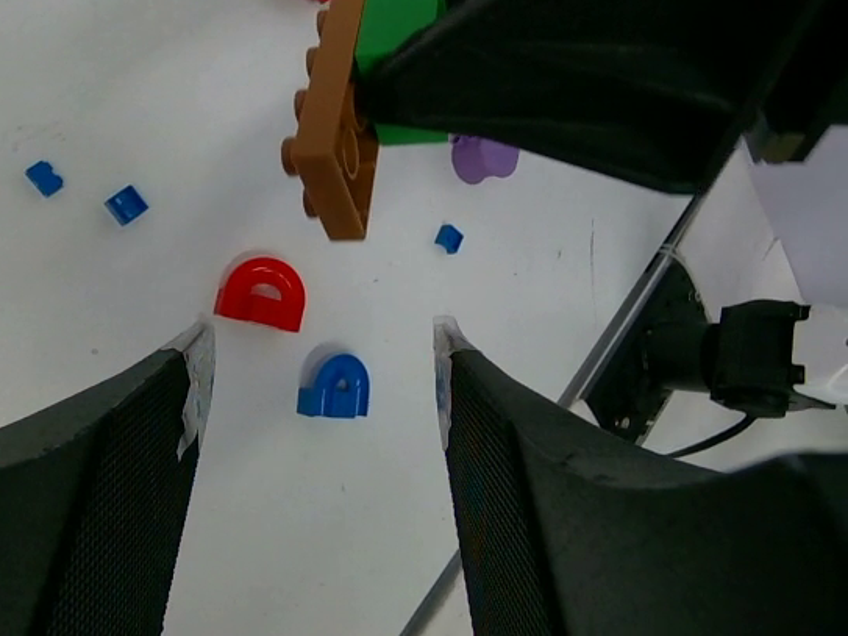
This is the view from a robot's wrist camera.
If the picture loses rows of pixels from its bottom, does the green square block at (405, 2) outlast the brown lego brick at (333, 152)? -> Yes.
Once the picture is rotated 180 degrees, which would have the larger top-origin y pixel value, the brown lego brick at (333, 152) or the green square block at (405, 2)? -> The green square block.
